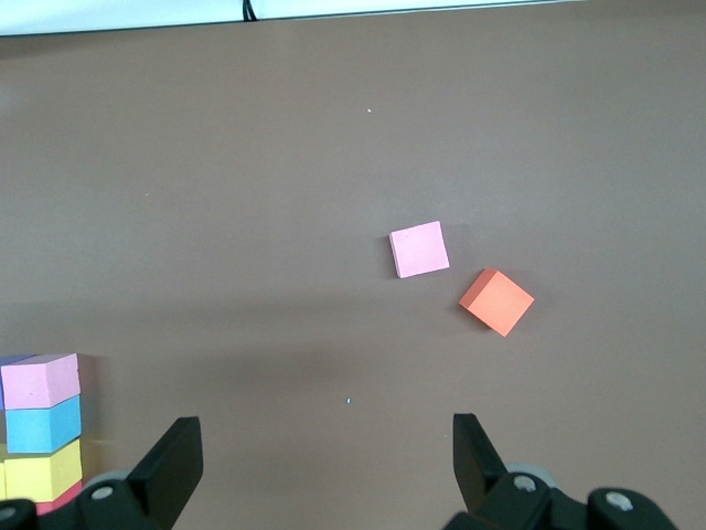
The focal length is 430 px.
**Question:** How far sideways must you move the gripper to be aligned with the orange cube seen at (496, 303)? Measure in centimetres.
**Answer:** right by 19.2 centimeters

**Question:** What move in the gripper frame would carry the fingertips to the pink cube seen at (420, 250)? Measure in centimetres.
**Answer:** right by 9.7 centimeters, up by 3.7 centimeters, forward by 38.2 centimeters

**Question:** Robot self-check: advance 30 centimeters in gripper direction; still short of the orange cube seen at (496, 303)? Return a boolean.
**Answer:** true

